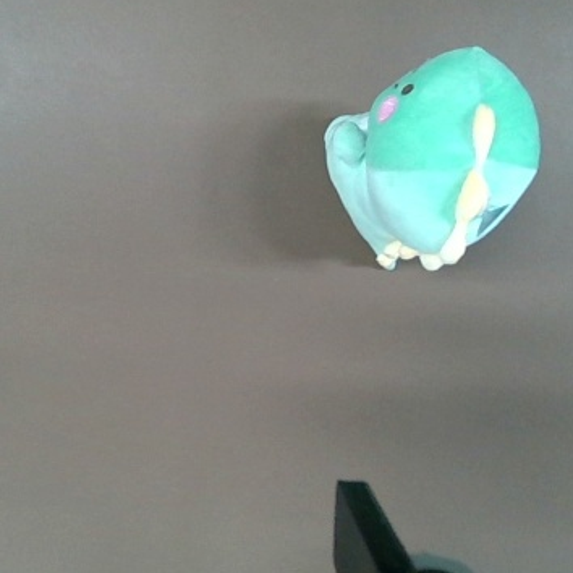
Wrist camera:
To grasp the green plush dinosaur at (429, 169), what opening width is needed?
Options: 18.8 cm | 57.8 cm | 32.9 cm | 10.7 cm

10.7 cm

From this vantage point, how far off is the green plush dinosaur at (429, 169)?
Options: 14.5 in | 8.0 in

14.5 in

